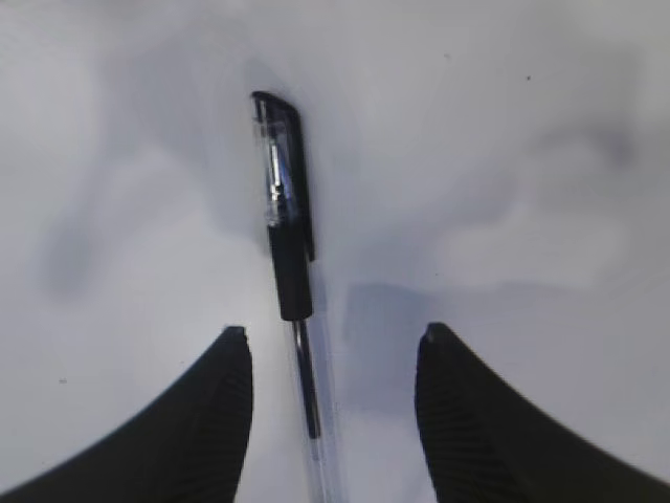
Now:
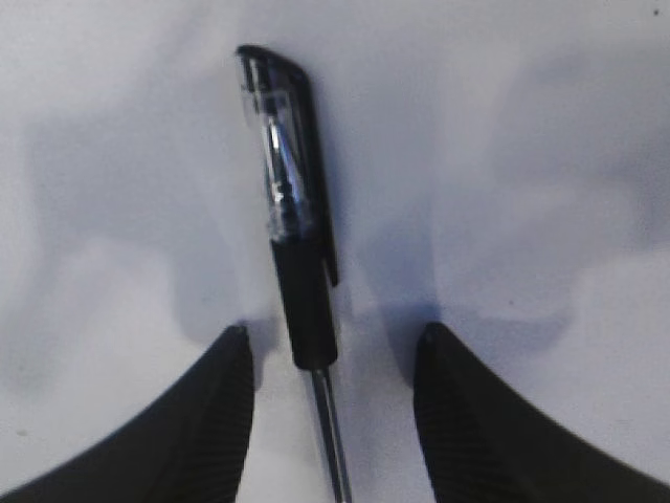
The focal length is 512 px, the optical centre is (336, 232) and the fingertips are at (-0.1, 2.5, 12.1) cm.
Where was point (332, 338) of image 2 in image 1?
[309, 299]
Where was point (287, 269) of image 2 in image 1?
[279, 247]
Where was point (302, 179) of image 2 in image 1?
[291, 183]
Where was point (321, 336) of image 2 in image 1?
[301, 296]
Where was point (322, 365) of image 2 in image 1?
[301, 317]
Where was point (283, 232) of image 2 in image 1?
[277, 219]
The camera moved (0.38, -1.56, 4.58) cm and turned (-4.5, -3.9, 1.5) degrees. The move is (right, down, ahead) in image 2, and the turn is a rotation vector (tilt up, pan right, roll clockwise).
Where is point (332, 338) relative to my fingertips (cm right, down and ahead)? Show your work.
Same point in image 1: (309, 299)
Lens distortion: small
With the camera's turn undone = (309, 299) rotated by (4.5, 3.9, -1.5) degrees = (345, 259)
Disparity in y = 259 - 338 = -79 px
Pixels from centre = 259 - 232 = 27 px
Depth = (focal length * move down - pixels from centre * move ahead) / disparity = (512 * (-1.56) - 27 * 4.58) / (-79) = (-798.72 - 123.66) / (-79) = -922.38 / (-79) = 11.7 cm
Right of the camera = (x - centre x) * depth / focal length = (332 - 336) * 11.7 / 512 = -0.1 cm
Down from the camera = (y - centre y) * depth / focal length = (338 - 232) * 11.7 / 512 = 2.4 cm
Offset = (right, down, depth) - fingertips = (-0.1, 2.4, 11.7) - (-0.1, 2.5, 12.1) = (0.0, -0.1, -0.4) cm
Would the fingertips close on that exact spot? yes
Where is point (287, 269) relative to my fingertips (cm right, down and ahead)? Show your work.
Same point in image 1: (279, 247)
Lens distortion: small
With the camera's turn undone = (279, 247) rotated by (4.5, 3.9, -1.5) degrees = (314, 208)
Disparity in y = 208 - 269 = -61 px
Pixels from centre = 208 - 232 = -24 px
Depth = (focal length * move down - pixels from centre * move ahead) / disparity = (512 * (-1.56) - (-24) * 4.58) / (-61) = (-798.72 - (-109.92)) / (-61) = -688.8 / (-61) = 11.3 cm
Right of the camera = (x - centre x) * depth / focal length = (287 - 336) * 11.3 / 512 = -1.1 cm
Down from the camera = (y - centre y) * depth / focal length = (269 - 232) * 11.3 / 512 = 0.8 cm
Offset = (right, down, depth) - fingertips = (-1.1, 0.8, 11.3) - (-0.1, 2.5, 12.1) = (-1.0, -1.7, -0.8) cm
Would the fingertips close on that exact spot? no
